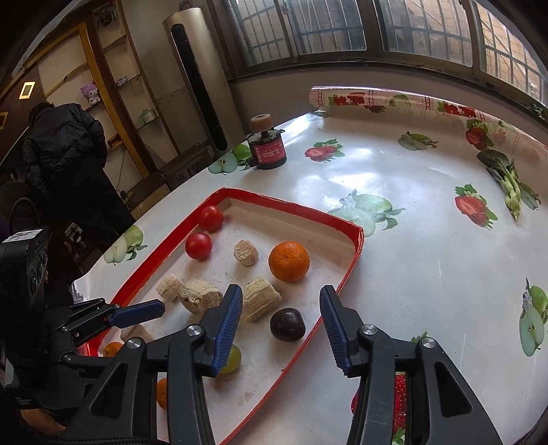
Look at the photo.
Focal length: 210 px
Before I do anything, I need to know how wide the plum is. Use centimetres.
2.7 cm
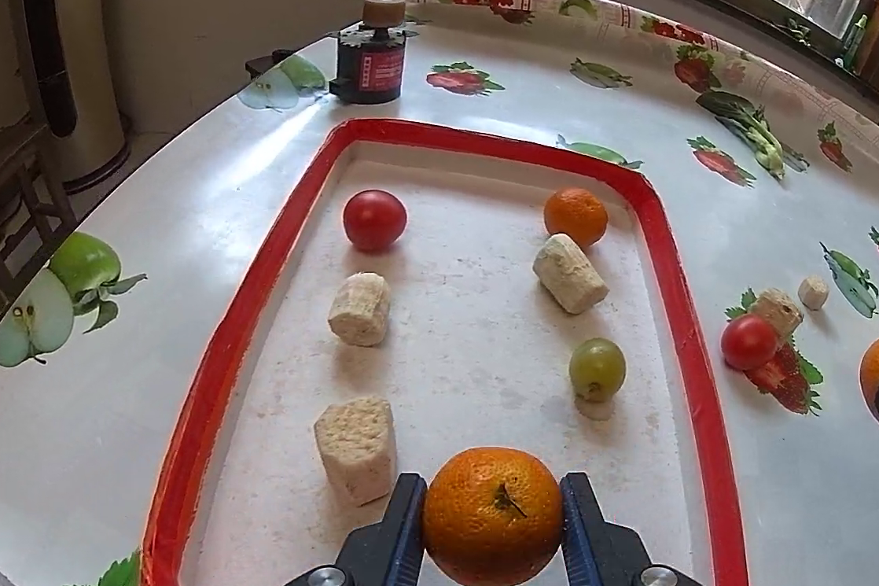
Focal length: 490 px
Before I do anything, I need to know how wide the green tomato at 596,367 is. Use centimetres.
2.6 cm
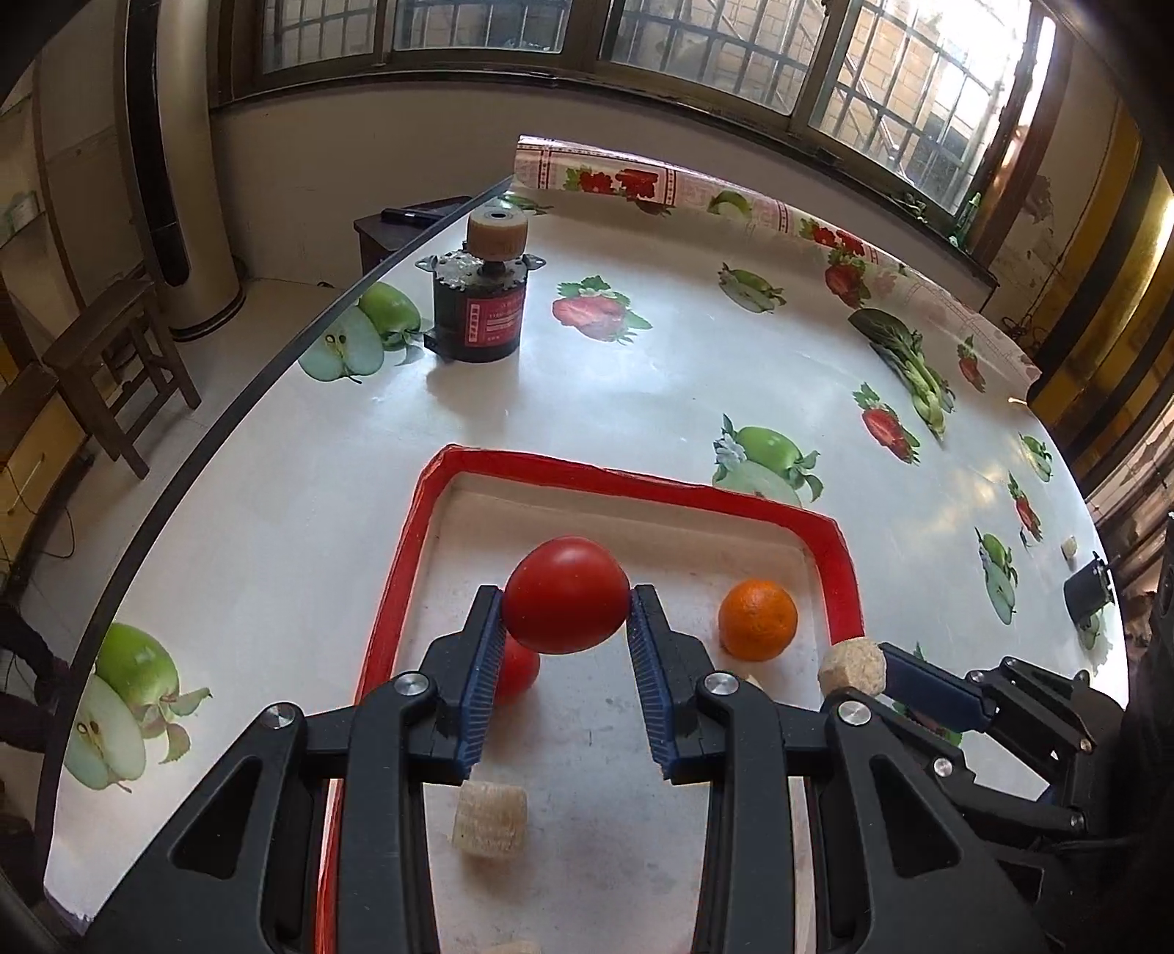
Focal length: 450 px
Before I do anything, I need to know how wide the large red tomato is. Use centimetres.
3.4 cm
